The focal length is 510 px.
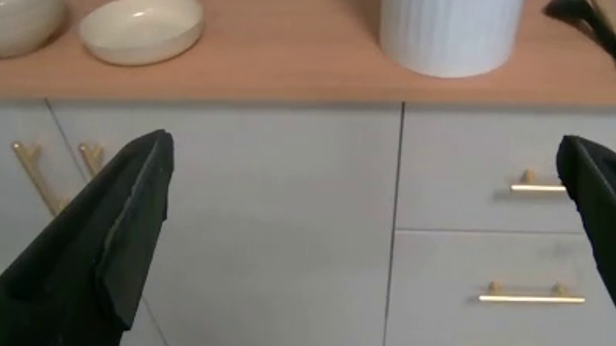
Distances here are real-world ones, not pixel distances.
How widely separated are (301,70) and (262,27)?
10.2 cm

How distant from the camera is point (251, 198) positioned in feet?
1.953

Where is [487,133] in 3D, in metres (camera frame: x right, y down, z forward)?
(0.179, -0.040, 0.497)

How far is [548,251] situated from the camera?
62.3cm

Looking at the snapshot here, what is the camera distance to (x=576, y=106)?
464 millimetres

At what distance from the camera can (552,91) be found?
44.1cm

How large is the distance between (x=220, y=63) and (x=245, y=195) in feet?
0.552

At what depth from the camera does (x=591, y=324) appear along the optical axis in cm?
74.1

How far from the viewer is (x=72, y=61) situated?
505mm

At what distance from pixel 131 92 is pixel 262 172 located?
16.2 cm

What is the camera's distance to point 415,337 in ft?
2.580

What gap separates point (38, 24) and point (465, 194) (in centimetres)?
48.3

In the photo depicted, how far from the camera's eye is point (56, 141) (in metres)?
0.556

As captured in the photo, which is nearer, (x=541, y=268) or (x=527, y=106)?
(x=527, y=106)

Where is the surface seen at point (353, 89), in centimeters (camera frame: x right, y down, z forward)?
(4.1, -7.4, 45.2)

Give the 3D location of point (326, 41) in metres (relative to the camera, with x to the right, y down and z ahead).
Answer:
(0.020, -0.133, 0.512)

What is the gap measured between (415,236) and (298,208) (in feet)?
0.482

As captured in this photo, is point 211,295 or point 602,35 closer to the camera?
point 602,35

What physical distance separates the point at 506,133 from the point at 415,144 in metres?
0.089

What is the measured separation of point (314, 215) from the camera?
23.92 inches
